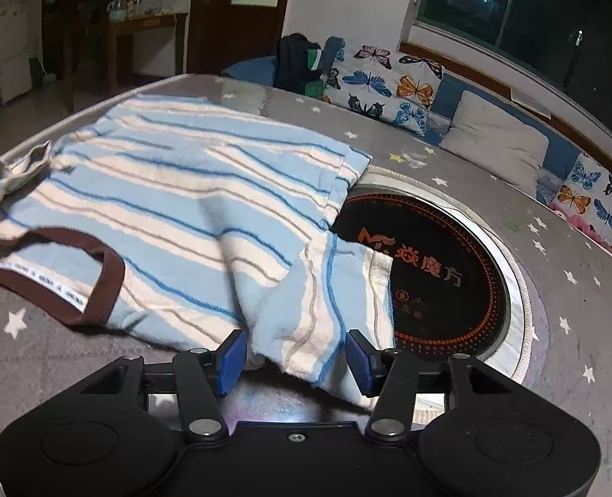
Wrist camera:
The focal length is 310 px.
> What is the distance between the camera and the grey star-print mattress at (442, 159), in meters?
0.492 meters.
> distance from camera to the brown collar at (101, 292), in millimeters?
184 millimeters.
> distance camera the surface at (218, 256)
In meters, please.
0.232 meters.
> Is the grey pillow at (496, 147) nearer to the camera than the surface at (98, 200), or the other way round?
The surface at (98, 200).
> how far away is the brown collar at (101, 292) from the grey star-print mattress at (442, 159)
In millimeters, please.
524 millimeters.
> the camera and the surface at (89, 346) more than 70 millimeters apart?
Yes.
